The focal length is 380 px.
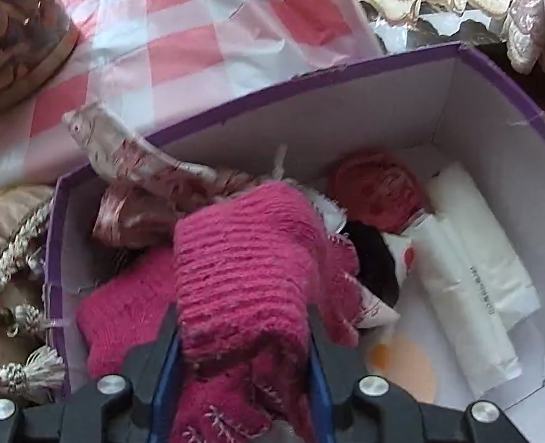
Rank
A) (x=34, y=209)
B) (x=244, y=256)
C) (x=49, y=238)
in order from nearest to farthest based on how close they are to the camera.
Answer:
1. (x=244, y=256)
2. (x=49, y=238)
3. (x=34, y=209)

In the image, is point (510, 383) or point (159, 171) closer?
point (159, 171)

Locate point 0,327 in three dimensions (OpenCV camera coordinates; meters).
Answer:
(-0.136, 0.055, 0.151)

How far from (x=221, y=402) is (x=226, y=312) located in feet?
0.31

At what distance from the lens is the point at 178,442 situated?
0.573 ft

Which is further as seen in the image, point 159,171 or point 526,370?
point 526,370

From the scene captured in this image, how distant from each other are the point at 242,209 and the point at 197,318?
0.162 ft

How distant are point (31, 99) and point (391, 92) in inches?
12.05

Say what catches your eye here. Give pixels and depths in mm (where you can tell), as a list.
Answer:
- purple box [517, 164]: 229 mm
- pink glove [239, 275]: 111 mm
- glass jar [5, 22]

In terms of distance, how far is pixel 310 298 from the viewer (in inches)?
4.63

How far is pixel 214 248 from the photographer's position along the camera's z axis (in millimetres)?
120

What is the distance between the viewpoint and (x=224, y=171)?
250 mm

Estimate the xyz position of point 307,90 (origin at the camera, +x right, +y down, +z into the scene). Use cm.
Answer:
(2.3, -8.3, 23.3)

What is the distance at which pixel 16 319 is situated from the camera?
0.16m

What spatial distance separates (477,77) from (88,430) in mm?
287

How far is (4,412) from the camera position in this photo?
57 mm

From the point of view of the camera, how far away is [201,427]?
172 millimetres

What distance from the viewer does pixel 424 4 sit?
99.3 cm
